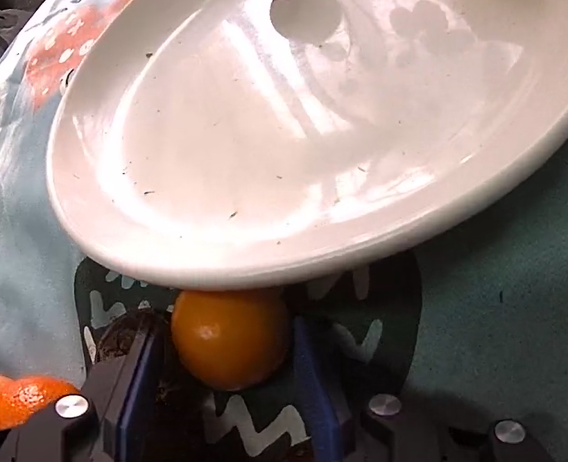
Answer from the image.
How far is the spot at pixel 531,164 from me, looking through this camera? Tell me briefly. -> 3.1 inches from the camera.
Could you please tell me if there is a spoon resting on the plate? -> No, there isn't.
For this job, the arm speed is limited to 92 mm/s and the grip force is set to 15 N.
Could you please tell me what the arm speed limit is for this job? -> The arm speed limit is 92 mm/s.
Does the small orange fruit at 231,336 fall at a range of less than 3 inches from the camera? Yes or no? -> no
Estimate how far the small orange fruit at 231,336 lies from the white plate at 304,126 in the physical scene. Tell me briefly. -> Close to 3.4 inches.
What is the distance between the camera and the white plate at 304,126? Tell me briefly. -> 6.2 inches or so.
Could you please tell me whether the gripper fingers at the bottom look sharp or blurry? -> Rather blurry
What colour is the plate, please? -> White
